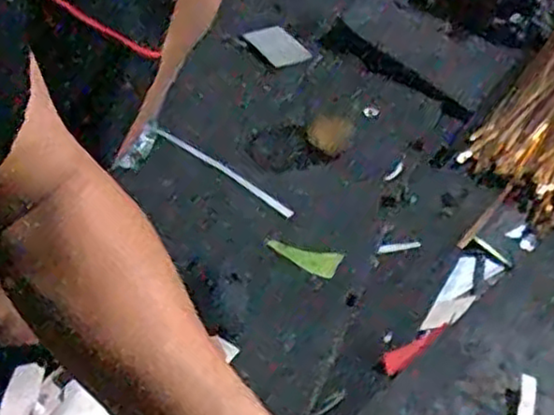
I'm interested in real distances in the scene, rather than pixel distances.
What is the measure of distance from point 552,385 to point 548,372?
0.038 feet

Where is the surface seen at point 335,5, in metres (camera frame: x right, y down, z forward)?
(0.080, -0.278, 0.974)

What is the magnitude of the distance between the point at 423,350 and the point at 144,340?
379 mm

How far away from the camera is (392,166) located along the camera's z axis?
804mm

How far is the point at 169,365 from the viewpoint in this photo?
0.330 meters

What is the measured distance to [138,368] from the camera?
32.8cm

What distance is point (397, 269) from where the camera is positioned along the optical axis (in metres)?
0.720

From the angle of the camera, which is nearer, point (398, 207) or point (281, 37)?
point (398, 207)

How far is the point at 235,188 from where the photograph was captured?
75.2 cm

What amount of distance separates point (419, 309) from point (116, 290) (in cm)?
41.6

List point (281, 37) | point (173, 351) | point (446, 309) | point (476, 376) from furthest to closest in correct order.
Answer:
point (281, 37) > point (446, 309) > point (476, 376) > point (173, 351)

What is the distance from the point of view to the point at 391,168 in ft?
2.633

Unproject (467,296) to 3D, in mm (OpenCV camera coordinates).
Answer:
(187, 88, 697)

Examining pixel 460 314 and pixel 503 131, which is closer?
pixel 460 314

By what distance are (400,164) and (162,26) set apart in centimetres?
45.3

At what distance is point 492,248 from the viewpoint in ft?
2.396

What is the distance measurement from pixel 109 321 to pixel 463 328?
0.423 m

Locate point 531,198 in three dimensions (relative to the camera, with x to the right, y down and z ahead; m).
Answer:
(0.274, -0.009, 0.769)

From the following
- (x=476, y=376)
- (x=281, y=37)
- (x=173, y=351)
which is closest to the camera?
(x=173, y=351)

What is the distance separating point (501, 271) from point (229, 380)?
1.508ft

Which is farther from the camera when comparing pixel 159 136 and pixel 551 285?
pixel 159 136

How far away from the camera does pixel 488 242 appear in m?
0.733

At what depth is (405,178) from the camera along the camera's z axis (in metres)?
0.801
